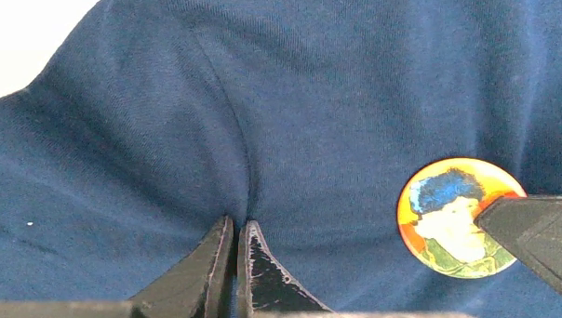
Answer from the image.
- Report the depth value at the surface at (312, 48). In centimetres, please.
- About 12.4 centimetres
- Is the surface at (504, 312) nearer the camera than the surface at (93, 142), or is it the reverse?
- The surface at (93, 142)
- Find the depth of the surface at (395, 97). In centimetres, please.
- About 13.3 centimetres
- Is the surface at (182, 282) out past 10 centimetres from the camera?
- No
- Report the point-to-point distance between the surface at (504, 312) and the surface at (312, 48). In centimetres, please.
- About 14.2 centimetres
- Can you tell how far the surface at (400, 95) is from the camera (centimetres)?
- About 13.3 centimetres
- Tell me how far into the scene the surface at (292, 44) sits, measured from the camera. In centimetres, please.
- About 12.2 centimetres
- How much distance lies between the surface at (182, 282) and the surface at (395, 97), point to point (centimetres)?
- About 8.9 centimetres
